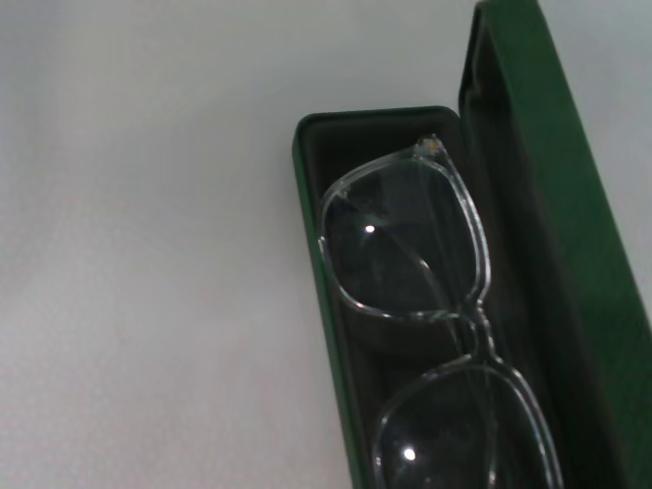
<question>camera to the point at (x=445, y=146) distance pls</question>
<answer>That's 231 mm.</answer>
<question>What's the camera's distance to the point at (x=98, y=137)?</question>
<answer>Approximately 225 mm.</answer>
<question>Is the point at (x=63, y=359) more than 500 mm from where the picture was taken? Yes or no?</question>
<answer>No</answer>
